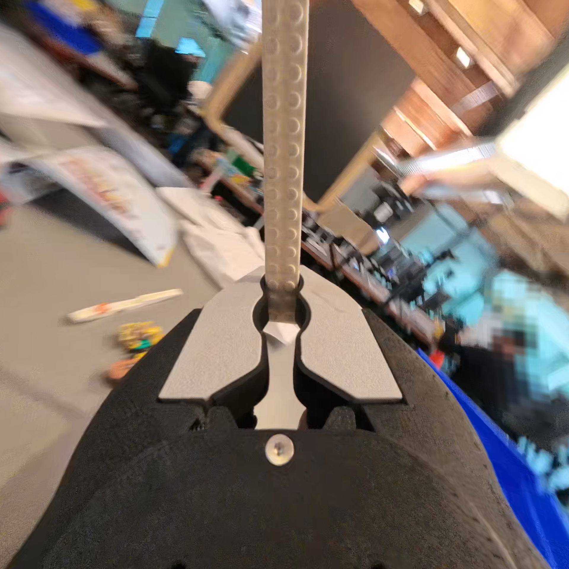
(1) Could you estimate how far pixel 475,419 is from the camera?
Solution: approximately 36.8 centimetres
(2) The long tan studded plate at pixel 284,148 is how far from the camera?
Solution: approximately 9.2 centimetres
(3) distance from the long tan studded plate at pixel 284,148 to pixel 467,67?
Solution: approximately 494.0 centimetres
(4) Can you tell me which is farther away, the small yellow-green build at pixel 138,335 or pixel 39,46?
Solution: pixel 39,46
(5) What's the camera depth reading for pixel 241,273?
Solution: approximately 41.5 centimetres
